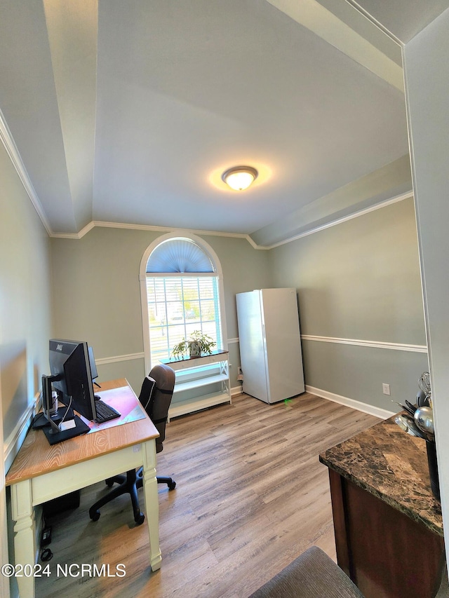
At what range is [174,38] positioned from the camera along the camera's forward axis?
3.49 ft

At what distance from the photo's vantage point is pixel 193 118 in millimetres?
1521

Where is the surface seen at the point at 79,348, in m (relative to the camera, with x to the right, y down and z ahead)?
(-0.82, 0.28, 1.38)

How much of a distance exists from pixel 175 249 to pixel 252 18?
9.30ft

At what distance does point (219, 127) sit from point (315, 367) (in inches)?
130

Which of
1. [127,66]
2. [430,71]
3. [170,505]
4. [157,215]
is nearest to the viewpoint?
[430,71]

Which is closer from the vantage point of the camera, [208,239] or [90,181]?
[90,181]

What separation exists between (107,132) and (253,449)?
2917 millimetres

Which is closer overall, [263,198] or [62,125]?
[62,125]

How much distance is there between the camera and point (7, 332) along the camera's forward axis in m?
1.27

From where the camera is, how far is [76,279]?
297cm

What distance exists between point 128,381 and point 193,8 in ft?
10.9

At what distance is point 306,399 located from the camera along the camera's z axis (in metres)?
3.52

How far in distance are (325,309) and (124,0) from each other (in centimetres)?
339

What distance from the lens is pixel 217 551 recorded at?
145 cm

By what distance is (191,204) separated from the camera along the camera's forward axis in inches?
110

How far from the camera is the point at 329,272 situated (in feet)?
11.1

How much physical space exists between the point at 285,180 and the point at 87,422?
262 cm

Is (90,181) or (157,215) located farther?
(157,215)

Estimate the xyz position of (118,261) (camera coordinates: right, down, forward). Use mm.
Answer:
(-1401, -493, 3227)

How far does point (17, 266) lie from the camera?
1530mm

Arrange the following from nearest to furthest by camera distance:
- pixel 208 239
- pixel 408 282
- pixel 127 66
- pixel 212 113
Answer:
pixel 127 66, pixel 212 113, pixel 408 282, pixel 208 239

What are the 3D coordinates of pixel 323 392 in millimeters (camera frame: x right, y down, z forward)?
(1438, 1362, 3549)
